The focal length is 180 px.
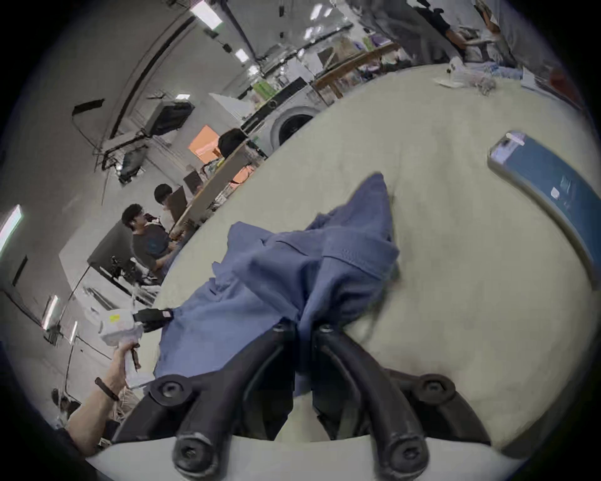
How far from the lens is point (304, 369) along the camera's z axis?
0.285 feet

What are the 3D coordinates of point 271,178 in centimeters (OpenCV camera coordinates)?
(-8.4, -18.0, 49.4)

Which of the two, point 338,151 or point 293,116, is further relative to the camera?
point 293,116

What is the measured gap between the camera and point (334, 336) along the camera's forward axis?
0.078 m

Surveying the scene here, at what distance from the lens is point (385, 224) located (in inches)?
4.59

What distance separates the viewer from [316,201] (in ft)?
0.773

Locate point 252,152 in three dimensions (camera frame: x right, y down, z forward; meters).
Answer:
(-0.364, -0.663, 1.206)

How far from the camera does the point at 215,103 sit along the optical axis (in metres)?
4.245

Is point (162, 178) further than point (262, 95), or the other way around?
point (162, 178)

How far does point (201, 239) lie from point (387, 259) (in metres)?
0.867

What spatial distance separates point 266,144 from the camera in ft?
3.851

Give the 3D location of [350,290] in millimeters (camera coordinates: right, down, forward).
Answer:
(30, 30, 103)

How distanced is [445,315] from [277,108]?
1356mm

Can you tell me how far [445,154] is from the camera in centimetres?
12.6

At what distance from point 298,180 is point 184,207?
4.643ft

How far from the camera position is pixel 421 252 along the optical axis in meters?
0.104

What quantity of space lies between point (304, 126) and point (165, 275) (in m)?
1.754

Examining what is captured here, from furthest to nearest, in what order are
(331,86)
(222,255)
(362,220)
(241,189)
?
(331,86)
(241,189)
(222,255)
(362,220)

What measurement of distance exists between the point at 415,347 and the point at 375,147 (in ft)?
0.801

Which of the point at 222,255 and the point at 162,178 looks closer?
the point at 222,255

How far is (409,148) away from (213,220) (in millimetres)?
911

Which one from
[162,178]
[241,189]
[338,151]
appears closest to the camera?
[338,151]

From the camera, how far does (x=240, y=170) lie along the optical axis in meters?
1.291
